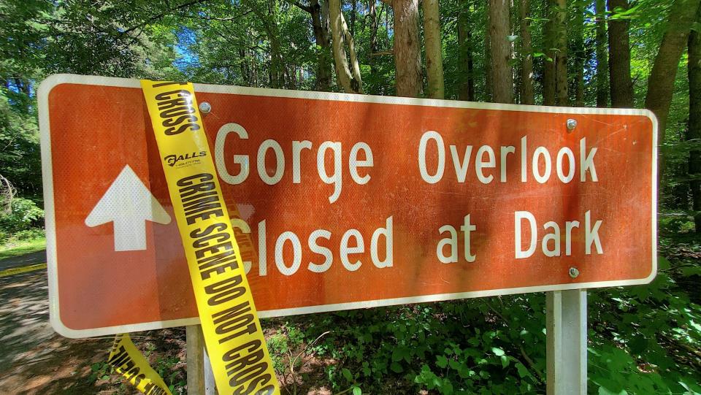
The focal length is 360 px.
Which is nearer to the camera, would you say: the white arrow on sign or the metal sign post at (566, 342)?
the white arrow on sign
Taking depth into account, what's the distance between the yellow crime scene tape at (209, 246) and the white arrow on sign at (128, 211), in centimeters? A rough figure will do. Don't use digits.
nineteen centimetres
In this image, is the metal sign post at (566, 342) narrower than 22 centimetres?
yes
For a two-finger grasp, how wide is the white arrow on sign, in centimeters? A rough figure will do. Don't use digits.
eighteen centimetres
